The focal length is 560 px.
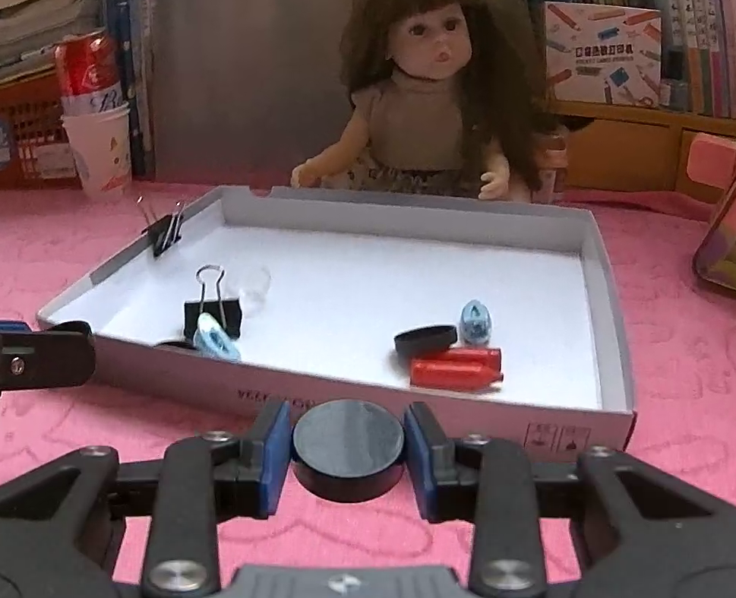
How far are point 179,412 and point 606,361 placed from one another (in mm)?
214

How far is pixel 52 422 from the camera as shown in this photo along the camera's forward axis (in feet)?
0.825

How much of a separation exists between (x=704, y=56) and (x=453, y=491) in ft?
1.767

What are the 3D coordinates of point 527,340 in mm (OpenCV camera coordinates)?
(90, 23, 311)

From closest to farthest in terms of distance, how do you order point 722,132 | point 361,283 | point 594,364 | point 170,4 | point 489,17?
point 594,364
point 361,283
point 489,17
point 722,132
point 170,4

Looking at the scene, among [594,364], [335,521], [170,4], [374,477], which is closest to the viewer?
[374,477]

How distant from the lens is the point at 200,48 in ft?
1.791

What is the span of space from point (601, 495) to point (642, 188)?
0.503 m

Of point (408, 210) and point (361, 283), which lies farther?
point (408, 210)

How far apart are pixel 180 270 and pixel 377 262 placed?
0.461 feet

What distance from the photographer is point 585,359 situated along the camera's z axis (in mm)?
293

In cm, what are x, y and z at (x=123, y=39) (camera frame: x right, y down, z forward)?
(-26.8, -28.4, 53.6)

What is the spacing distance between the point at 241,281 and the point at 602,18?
0.401 metres

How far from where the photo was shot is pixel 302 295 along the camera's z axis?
36.2 centimetres

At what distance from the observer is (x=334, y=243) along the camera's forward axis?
42.7 centimetres

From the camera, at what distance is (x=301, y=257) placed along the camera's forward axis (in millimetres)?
410

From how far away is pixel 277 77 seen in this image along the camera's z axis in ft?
1.784

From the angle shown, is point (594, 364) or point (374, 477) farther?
point (594, 364)

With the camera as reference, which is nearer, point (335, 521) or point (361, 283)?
point (335, 521)

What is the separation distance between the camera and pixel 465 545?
196 millimetres

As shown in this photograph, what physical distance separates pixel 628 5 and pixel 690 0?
0.075 m

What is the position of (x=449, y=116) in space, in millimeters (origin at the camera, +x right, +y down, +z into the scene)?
(68, -149, 446)

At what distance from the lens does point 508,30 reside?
42.0 centimetres
